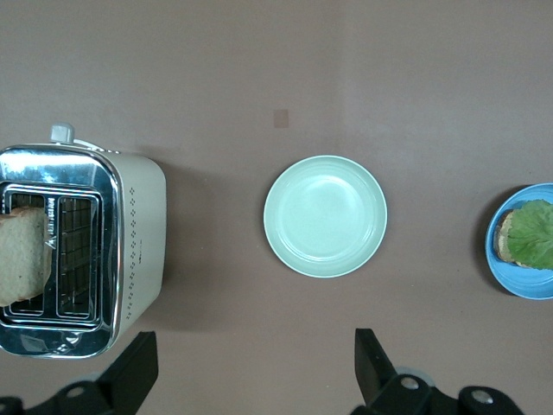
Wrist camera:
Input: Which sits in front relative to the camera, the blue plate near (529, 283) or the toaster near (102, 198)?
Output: the toaster
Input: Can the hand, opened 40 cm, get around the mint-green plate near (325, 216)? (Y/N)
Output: Y
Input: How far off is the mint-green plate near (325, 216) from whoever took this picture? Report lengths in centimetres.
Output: about 55.7 cm
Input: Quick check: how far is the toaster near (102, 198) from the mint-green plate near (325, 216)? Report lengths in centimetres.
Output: about 33.2 cm
